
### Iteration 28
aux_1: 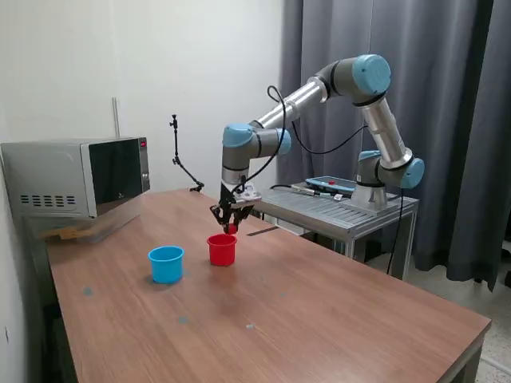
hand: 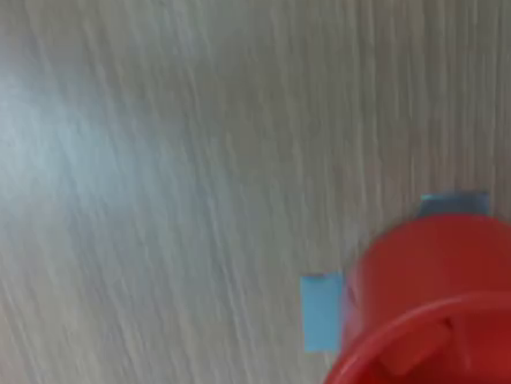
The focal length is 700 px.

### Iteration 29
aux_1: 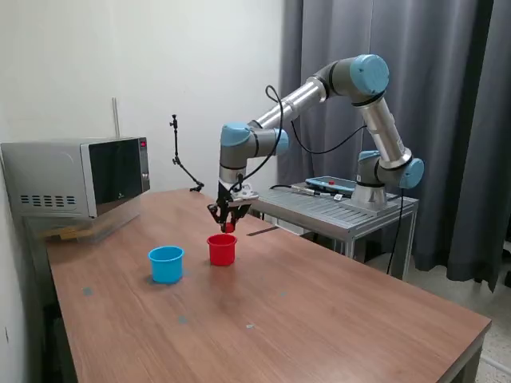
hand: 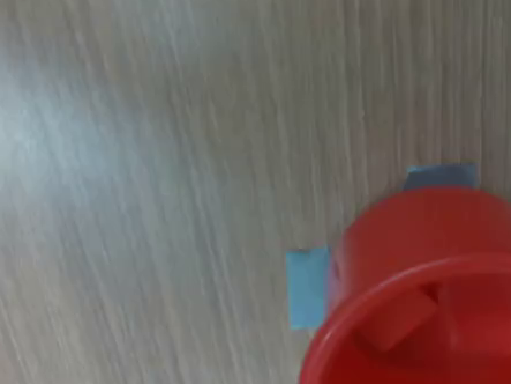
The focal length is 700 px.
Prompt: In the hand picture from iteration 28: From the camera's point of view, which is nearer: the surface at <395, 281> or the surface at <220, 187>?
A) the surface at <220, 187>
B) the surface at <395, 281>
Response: B

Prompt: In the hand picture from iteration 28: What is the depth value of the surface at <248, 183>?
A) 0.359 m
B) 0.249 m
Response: B

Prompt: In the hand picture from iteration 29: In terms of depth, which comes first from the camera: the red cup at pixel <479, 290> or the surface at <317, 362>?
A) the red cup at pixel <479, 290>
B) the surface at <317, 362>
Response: B

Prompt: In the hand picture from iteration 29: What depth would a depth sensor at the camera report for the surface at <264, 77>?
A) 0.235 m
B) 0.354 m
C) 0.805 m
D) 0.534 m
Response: A

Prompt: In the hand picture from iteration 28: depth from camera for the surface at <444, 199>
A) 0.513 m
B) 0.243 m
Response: B

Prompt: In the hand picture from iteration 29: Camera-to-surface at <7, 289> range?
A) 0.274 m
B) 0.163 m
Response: A

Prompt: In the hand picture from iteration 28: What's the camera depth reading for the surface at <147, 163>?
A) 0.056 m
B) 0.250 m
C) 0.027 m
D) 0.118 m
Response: B

